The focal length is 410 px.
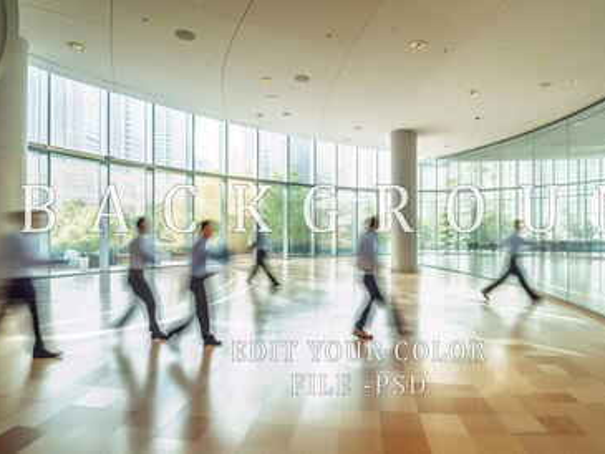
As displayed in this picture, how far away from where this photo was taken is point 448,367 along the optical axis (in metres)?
4.51

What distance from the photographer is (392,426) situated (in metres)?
3.23

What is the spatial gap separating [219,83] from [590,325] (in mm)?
8962

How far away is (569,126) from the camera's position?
8.78 metres

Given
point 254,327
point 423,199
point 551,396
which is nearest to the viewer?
point 551,396

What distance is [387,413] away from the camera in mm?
3473

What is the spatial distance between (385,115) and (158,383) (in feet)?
29.8

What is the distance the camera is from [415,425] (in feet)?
10.6

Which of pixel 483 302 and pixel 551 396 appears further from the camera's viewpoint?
pixel 483 302

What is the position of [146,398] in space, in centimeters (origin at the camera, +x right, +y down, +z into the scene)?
(-140, 160, 407)

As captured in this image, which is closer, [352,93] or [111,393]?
[111,393]

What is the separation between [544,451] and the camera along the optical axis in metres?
2.71

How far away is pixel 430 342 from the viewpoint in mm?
5513

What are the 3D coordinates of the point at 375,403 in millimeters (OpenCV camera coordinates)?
(692, 1630, 3691)

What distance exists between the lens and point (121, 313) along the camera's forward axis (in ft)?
26.2

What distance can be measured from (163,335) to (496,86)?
7.60 metres

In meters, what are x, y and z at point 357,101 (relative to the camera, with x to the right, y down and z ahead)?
(1.44, -3.17, 10.19)

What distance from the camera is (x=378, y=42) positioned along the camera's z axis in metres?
6.88

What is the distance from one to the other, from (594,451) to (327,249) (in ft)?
60.9

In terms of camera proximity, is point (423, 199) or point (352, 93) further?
point (423, 199)

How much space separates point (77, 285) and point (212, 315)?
6053 millimetres

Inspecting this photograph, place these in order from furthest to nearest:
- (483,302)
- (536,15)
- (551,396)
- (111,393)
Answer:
(483,302), (536,15), (111,393), (551,396)

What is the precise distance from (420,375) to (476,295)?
5.75 m
